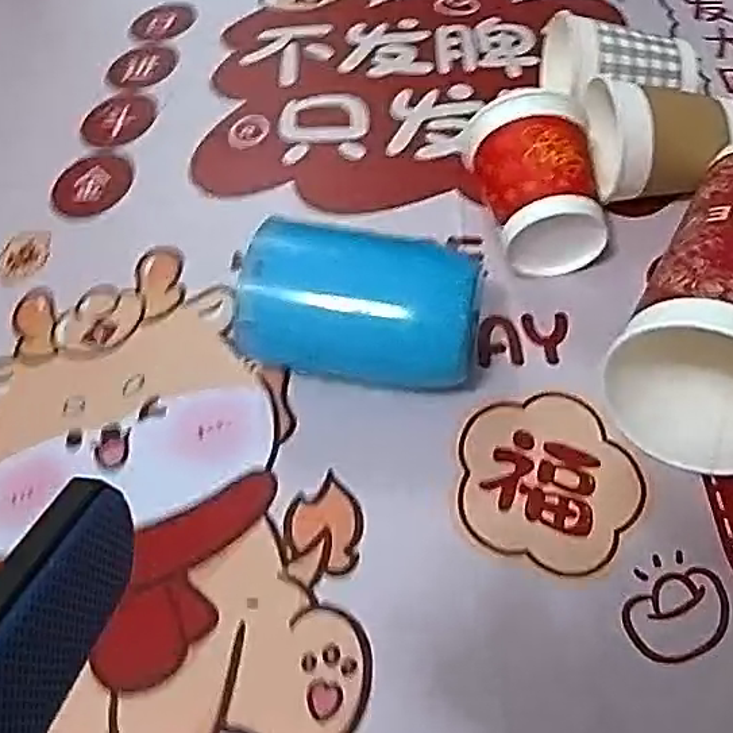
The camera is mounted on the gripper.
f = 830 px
Q1. If the image were rotated 90 degrees clockwise, would the small red cup at (528, 157) be below or above the tall red paper cup at (699, 382)? Format: JSON
A1. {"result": "above"}

Q2. Which half of the photo should I crop off to keep the tall red paper cup at (699, 382), left or right? Format: JSON
A2. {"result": "left"}

Q3. A curtain drawn sideways across the camera's view hides the blue cup at (340, 303) sooner than the small red cup at (528, 157). Was it drawn from the left or right? Format: JSON
A3. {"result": "left"}

